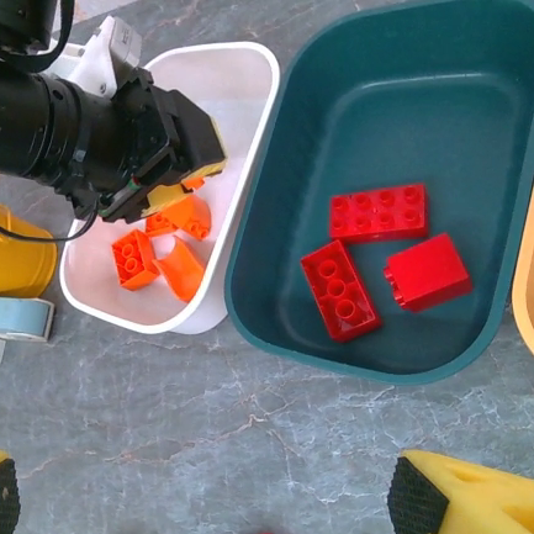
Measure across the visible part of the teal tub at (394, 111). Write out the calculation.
True size ≈ 16.6 cm
Edge pixels: (263, 148), (526, 205)
Size in the image = √((526 − 263)² + (205 − 148)²) = 269 px
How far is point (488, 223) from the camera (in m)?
0.31
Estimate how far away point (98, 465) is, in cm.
42.7
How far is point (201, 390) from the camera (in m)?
0.39
